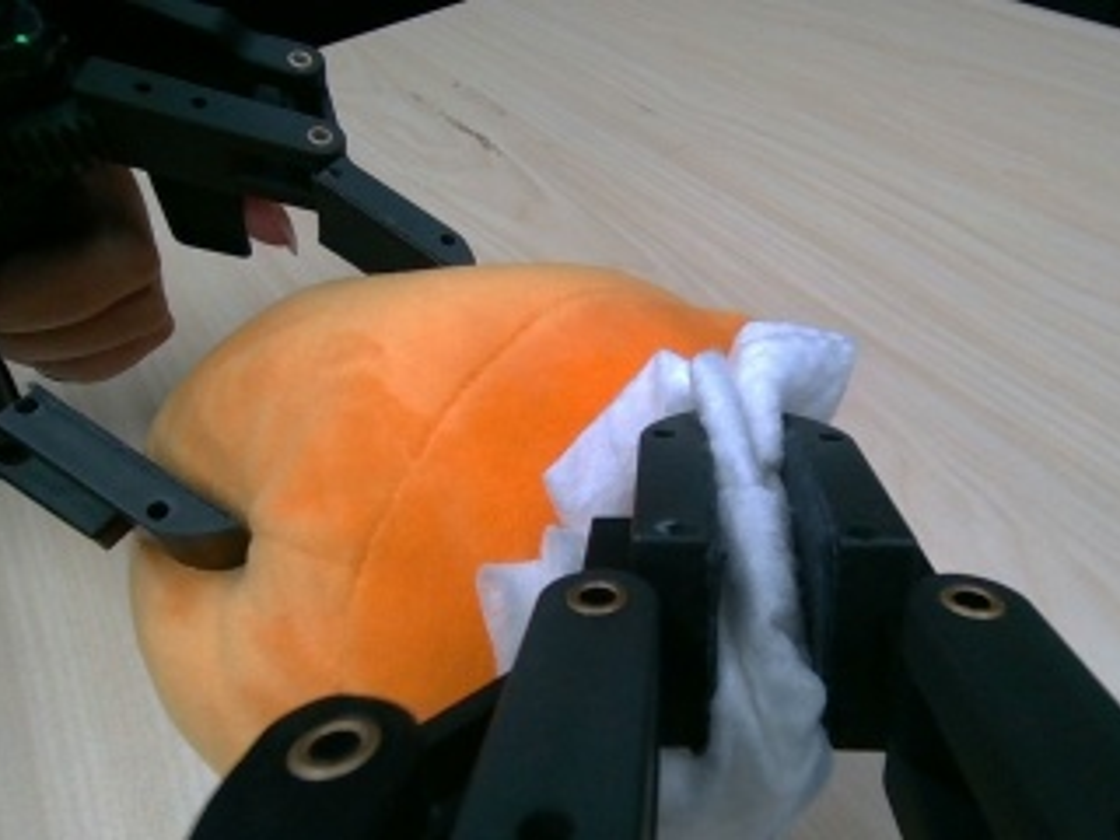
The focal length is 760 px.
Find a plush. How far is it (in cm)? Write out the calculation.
Pixel: (372, 421)
Endpoints: (189, 736), (524, 266)
Span in pixels = √((524 − 189)² + (736 − 266)²) = 577 px
True span ≈ 9.1 cm
Depth = focal length × true span ÷ span in pixels = 760 × 9.1 ÷ 577 = 12.0 cm
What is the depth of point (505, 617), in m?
0.095
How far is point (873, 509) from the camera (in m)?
0.079
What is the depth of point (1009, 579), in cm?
20.3
